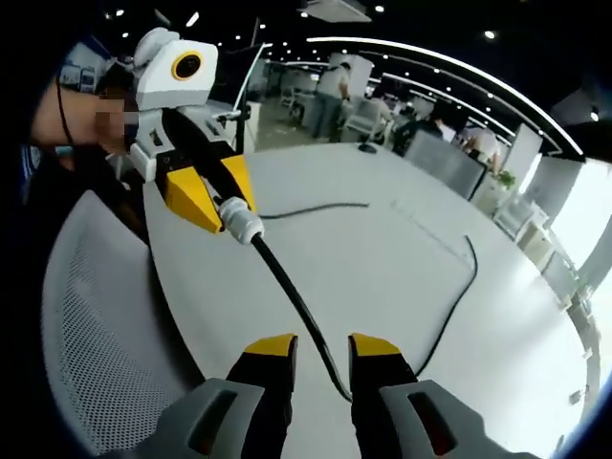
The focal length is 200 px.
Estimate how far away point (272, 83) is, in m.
4.172
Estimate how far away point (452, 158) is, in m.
0.864
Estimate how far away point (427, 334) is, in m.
0.270
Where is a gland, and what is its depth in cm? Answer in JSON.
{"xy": [240, 218], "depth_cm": 11.3}
